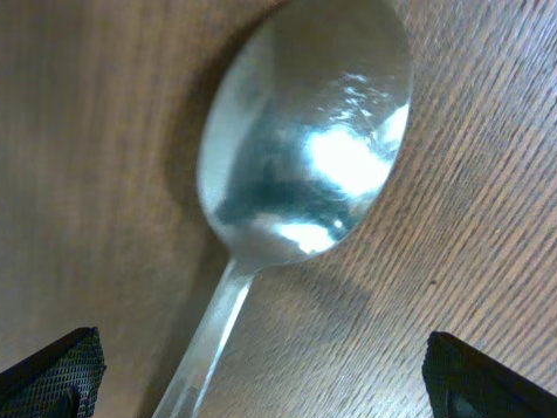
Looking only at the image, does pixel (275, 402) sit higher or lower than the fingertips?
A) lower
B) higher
A) lower
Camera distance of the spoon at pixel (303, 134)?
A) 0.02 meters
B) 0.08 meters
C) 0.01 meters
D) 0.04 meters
B) 0.08 meters
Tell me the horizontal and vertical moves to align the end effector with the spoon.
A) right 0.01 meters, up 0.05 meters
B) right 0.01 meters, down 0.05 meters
A) right 0.01 meters, up 0.05 meters
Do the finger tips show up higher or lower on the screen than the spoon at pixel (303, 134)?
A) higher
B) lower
B) lower
